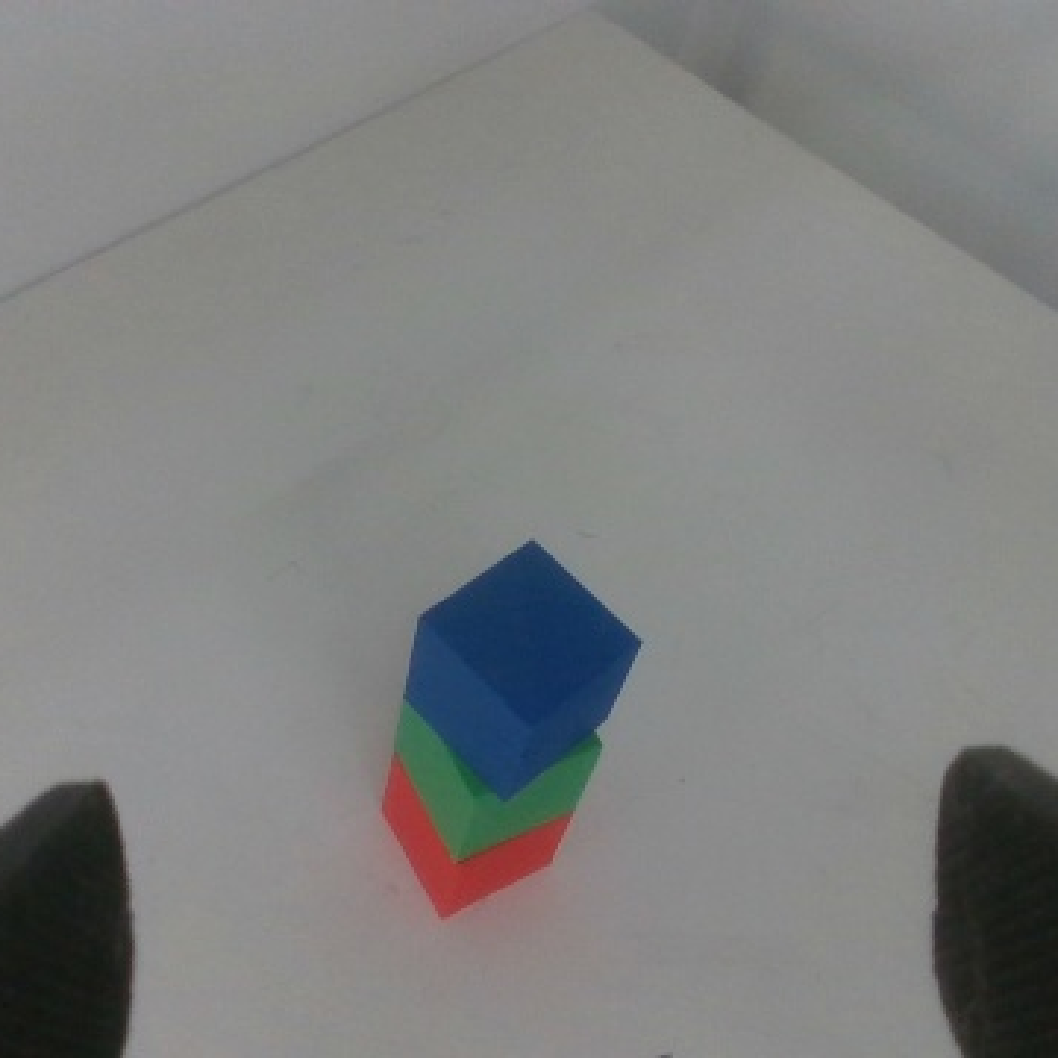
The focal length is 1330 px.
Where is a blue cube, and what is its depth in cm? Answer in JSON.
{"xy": [527, 650], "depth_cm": 40.1}
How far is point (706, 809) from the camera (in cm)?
54.0
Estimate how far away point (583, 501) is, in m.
0.639
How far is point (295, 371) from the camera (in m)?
0.669
